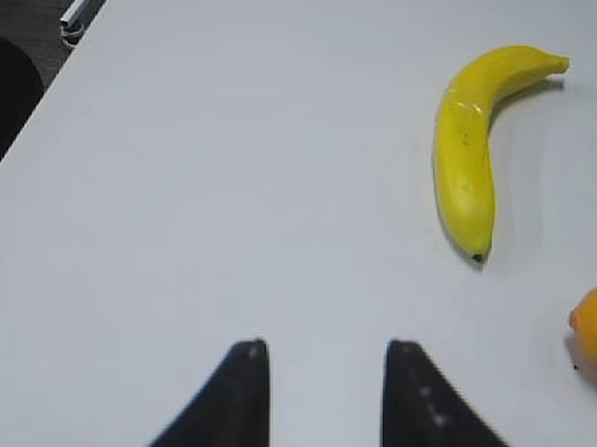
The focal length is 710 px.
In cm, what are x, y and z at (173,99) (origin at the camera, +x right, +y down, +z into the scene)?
(-8.3, -8.2, 46.7)

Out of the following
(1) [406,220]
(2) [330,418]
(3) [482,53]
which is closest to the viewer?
(2) [330,418]

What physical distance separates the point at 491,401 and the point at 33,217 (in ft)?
0.893

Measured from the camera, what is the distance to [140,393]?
1.137 ft

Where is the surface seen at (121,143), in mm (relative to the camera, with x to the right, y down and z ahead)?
(-111, -51, 447)

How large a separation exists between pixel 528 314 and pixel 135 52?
0.320 metres

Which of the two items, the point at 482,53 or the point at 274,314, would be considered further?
the point at 482,53

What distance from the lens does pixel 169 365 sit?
1.160 ft

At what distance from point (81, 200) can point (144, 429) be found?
15.0cm

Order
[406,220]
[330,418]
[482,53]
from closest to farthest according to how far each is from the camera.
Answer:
[330,418], [406,220], [482,53]

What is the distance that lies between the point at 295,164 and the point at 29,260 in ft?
0.527

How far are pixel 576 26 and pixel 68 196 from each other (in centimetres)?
35.9

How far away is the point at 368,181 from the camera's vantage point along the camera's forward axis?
1.358 feet

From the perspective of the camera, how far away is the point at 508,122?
0.438m

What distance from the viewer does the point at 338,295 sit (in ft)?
1.211

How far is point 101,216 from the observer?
1.355 feet

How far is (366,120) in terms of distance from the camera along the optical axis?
0.445m

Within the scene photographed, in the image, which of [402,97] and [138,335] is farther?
[402,97]

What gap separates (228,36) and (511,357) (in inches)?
11.75

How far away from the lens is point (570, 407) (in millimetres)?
326

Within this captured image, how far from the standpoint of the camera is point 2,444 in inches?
13.37

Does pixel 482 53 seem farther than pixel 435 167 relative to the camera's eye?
Yes

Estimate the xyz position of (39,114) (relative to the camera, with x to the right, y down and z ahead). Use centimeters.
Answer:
(-17.1, -7.2, 47.0)
